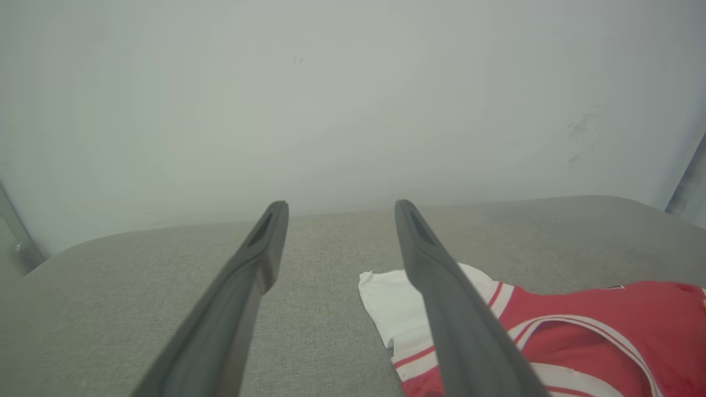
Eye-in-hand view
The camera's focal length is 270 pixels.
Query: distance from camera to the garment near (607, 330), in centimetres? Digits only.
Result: 20.1
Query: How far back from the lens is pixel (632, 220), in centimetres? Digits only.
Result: 45.6
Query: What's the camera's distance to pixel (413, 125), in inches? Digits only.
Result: 24.8
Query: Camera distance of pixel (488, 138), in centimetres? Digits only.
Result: 67.5
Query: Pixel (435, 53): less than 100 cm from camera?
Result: Yes
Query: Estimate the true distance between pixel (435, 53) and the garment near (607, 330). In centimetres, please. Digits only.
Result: 55.2
